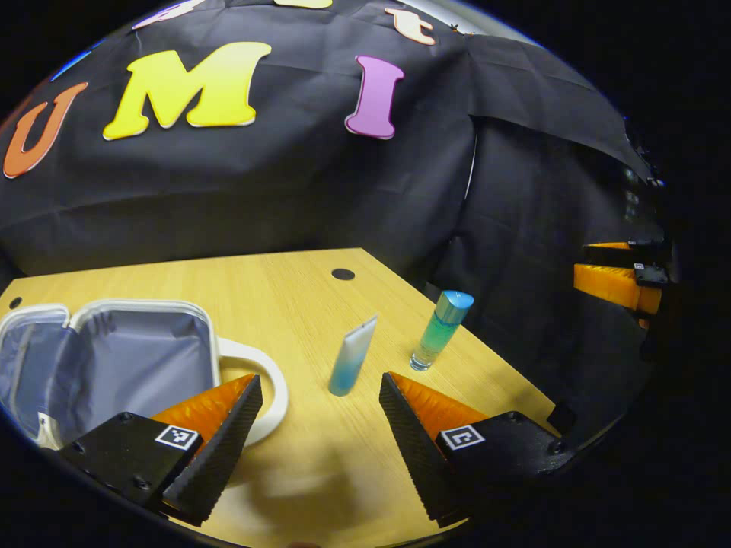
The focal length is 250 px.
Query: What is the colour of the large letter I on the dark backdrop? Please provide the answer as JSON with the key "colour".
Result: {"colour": "purple"}
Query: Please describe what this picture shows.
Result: A gripper with orange and black fingers is held over a wooden surface bearing a fabric-lined case and two small toiletry-like containers, in front of a dark backdrop decorated with colourful letters.
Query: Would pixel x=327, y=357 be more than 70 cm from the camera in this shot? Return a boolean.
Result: false
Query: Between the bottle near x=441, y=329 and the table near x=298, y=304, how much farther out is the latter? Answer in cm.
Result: The extra depth of the table near x=298, y=304 over the bottle near x=441, y=329 is 12.2 cm.
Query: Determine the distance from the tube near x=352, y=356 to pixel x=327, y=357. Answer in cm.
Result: As the crow flies, the tube near x=352, y=356 to pixel x=327, y=357 is 10.9 cm.
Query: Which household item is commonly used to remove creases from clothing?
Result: A clothes iron
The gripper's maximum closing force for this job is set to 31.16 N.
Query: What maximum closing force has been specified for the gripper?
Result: 31.16 N
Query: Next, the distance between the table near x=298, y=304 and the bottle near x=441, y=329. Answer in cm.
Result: Taking depth into account, the table near x=298, y=304 and the bottle near x=441, y=329 are 24.2 cm apart.
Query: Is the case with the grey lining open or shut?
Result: The case is open.
